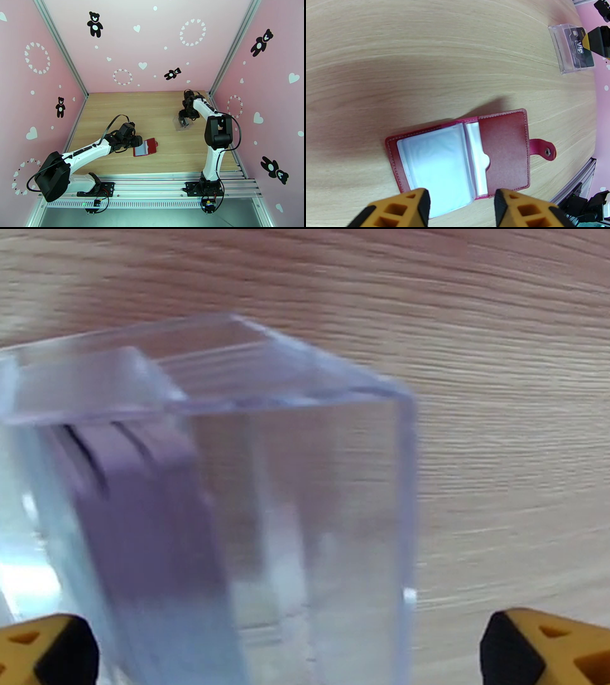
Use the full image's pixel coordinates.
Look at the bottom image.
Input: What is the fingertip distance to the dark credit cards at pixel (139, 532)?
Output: 3.6 cm
